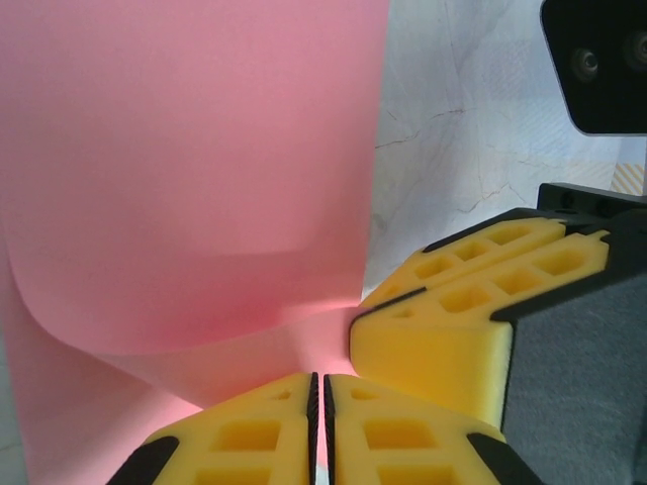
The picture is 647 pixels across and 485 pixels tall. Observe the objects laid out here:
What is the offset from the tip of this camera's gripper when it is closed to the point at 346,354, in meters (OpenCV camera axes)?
(0.007, -0.005, 0.015)

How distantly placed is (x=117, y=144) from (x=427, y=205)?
0.407 feet

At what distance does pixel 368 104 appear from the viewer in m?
0.12

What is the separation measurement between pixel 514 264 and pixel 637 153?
0.58 m

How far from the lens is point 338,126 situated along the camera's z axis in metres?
0.12

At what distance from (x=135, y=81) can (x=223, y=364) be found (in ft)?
0.22

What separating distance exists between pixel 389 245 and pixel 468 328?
73mm

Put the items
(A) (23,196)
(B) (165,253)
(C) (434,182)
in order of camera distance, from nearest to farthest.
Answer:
(A) (23,196)
(B) (165,253)
(C) (434,182)

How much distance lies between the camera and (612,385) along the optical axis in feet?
0.26

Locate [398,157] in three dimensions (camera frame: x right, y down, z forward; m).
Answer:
(0.029, -0.031, 0.142)

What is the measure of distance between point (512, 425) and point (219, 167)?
8.4 centimetres

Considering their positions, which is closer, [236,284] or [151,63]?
[151,63]

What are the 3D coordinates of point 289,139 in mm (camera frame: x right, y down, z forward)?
(-7, -27, 103)

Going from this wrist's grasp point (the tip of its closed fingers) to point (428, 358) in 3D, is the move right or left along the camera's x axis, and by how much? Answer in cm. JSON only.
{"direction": "right", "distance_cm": 2.4}

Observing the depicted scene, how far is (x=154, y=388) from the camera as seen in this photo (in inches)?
3.57

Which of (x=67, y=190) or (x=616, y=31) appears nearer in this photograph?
(x=67, y=190)

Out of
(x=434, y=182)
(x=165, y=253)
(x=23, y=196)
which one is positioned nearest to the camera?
(x=23, y=196)

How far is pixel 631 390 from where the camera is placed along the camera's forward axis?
0.265 feet

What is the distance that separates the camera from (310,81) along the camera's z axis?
10.4 centimetres

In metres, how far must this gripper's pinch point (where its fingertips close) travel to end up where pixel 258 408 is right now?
0.02

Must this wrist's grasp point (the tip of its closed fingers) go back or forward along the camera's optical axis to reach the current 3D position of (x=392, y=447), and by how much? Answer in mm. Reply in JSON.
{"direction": "back", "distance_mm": 22}

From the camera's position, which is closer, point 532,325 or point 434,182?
point 532,325

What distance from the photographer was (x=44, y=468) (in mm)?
77

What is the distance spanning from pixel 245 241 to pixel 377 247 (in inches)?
2.37

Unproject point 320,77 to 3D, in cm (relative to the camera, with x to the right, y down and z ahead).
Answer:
(0.1, -4.5, 10.6)

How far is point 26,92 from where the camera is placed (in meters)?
0.06

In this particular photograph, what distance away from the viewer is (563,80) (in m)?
0.12
